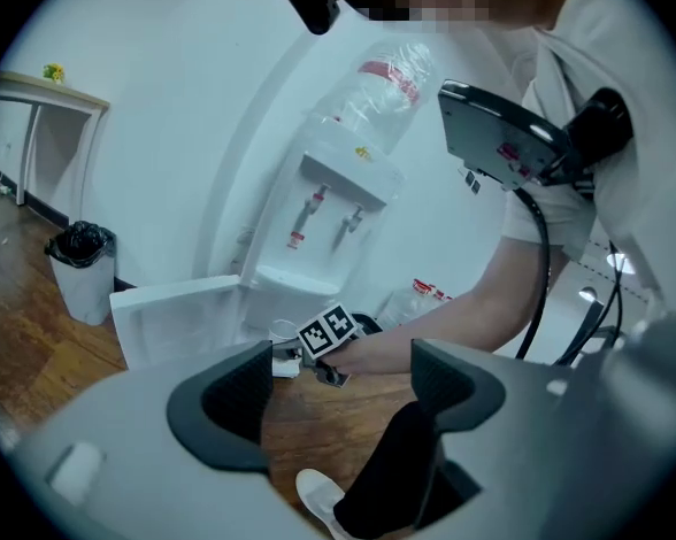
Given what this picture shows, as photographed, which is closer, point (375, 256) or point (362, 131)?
point (362, 131)

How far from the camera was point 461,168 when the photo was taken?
3.115 ft

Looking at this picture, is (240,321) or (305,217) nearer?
(305,217)

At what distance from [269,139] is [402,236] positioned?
88.8 cm

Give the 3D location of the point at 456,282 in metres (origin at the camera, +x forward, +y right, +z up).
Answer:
(1.335, 1.043, -0.116)

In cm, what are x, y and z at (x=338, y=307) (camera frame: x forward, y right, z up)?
(31.9, 0.1, -7.0)

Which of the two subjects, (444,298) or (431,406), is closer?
(431,406)

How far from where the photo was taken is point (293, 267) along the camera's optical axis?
0.457m

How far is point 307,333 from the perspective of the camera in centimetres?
29.4

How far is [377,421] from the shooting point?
604 mm

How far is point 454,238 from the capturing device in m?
1.153

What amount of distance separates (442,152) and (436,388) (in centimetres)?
130.8

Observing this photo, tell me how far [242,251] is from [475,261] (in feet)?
5.896

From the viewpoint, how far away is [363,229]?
459 millimetres

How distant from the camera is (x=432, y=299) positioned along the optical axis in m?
1.136

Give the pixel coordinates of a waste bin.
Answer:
[83, 274]

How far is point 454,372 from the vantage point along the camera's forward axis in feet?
0.167

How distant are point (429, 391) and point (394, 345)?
0.206 m
